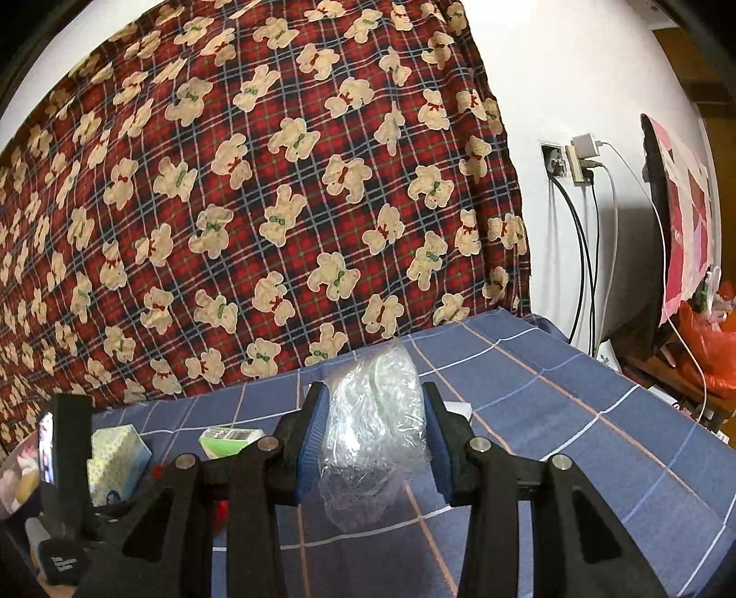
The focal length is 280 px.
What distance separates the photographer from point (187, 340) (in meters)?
0.37

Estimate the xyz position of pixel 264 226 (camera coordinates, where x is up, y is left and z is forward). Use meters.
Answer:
(0.127, 0.148, 0.360)

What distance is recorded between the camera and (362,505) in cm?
10.2

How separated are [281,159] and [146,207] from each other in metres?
0.21

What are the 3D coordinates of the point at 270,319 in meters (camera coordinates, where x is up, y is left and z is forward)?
(-0.003, 0.149, 0.401)

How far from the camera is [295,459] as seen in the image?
0.07 meters

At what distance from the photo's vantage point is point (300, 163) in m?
0.34

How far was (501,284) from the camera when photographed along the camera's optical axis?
0.44 m

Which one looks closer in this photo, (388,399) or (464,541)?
(388,399)

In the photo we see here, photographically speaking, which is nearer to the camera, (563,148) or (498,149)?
(498,149)

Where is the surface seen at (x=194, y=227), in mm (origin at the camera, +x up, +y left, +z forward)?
(125, 245, 323)

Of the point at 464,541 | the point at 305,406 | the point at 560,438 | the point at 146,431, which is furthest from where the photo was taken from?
the point at 146,431

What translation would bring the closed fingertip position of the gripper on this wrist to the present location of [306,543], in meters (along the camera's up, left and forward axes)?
(-0.128, 0.048, 0.023)

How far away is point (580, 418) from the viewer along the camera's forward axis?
194mm

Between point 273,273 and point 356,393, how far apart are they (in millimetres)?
308

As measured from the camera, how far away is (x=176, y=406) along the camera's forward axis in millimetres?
364

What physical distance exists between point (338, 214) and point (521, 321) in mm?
321

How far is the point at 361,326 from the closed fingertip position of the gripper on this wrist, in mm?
306

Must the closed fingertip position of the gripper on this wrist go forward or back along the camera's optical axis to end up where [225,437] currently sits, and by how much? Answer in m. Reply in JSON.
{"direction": "forward", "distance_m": 0.079}

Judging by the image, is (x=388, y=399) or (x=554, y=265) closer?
(x=388, y=399)

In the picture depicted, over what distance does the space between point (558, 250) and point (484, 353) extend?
334 mm

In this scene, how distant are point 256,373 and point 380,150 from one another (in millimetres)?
387

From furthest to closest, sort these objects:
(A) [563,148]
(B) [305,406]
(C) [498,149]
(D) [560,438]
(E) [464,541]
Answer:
(A) [563,148], (C) [498,149], (D) [560,438], (E) [464,541], (B) [305,406]

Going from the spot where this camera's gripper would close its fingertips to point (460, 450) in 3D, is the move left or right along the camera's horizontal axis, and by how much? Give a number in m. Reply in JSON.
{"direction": "right", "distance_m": 0.026}

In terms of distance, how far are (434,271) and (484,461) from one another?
0.39m

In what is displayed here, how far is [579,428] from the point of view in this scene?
7.29 inches

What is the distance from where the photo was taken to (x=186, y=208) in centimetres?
31.1
